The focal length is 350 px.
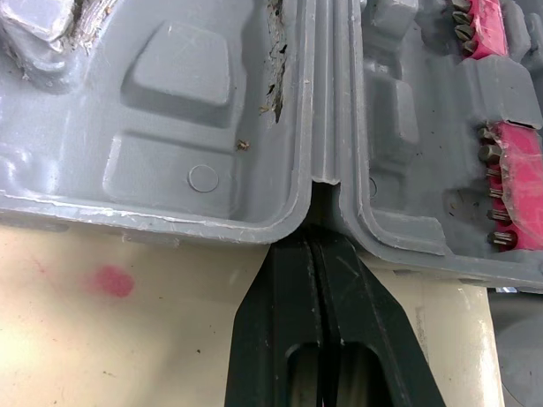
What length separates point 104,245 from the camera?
8.4 centimetres

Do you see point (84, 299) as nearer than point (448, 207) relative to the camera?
Yes

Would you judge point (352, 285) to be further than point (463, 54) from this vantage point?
No

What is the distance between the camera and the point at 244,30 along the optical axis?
108mm

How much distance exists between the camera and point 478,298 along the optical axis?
0.375 ft

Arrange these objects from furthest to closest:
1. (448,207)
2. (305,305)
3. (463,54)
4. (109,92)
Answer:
(463,54), (448,207), (109,92), (305,305)

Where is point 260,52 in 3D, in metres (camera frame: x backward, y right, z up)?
(-0.105, -0.003, 0.046)

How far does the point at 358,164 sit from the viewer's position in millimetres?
86

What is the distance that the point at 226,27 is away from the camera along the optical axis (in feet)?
0.353

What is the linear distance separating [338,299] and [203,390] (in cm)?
4.3

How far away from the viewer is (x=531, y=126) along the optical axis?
4.86 inches

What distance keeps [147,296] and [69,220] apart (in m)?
0.026

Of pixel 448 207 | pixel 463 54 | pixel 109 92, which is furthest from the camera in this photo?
pixel 463 54

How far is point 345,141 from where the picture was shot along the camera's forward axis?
0.290 feet

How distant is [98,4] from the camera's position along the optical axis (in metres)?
0.096

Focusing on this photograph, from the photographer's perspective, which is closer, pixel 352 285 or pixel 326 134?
pixel 352 285

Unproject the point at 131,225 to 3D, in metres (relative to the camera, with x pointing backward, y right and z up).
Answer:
(-0.071, -0.028, -0.004)

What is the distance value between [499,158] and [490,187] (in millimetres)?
11

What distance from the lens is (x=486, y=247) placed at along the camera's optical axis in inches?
4.37

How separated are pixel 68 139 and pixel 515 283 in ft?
0.413

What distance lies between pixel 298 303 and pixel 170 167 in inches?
1.89

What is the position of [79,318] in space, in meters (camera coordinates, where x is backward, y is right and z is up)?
(-0.079, -0.043, -0.026)

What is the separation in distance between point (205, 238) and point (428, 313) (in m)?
0.075
